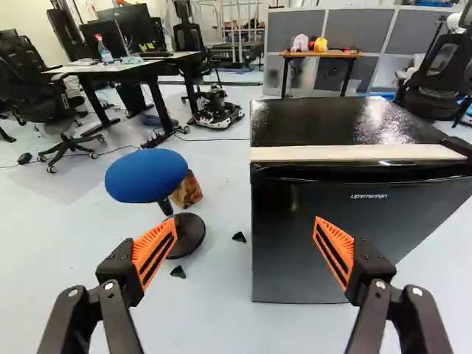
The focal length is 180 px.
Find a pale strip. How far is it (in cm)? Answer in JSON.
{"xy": [354, 153], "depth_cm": 35.1}
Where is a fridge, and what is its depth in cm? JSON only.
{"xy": [295, 251], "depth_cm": 50.1}
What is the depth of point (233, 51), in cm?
441.9
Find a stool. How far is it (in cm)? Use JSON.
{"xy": [146, 177], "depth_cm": 63.9}
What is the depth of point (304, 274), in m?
0.612
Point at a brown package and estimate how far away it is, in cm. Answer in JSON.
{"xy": [186, 190], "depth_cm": 120.1}
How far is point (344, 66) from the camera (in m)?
2.463
